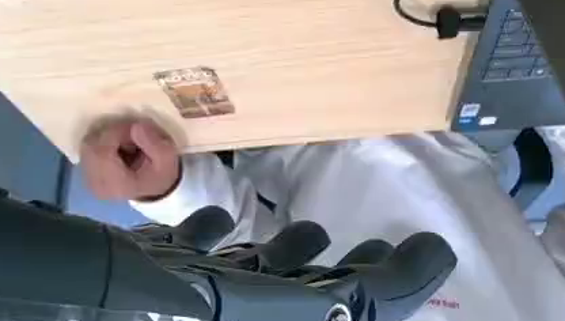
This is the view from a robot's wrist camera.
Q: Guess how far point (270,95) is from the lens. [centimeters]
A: 56.5 centimeters.
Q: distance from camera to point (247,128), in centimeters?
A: 62.5 centimeters.
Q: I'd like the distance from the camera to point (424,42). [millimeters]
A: 495 millimeters.
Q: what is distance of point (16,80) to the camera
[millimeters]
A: 517 millimeters.
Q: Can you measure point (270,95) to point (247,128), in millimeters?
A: 71 millimeters.
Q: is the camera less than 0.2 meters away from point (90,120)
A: Nope.
